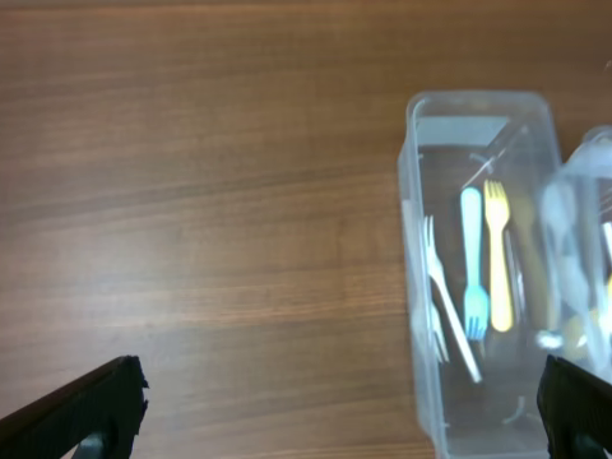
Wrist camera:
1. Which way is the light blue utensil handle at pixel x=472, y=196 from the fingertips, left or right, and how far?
0.141 meters to the right.
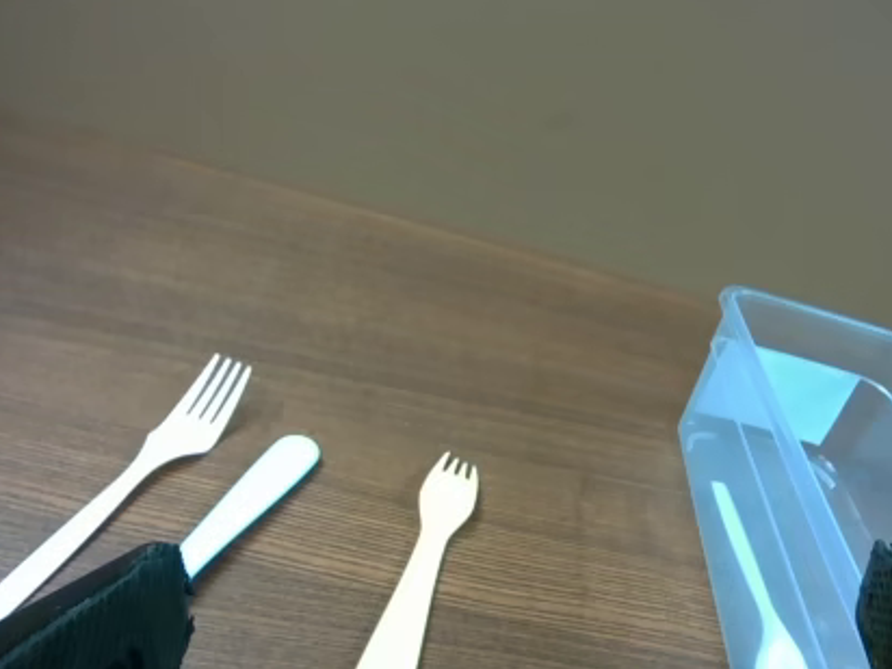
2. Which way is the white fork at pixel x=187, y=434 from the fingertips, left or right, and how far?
0.159 meters to the left.
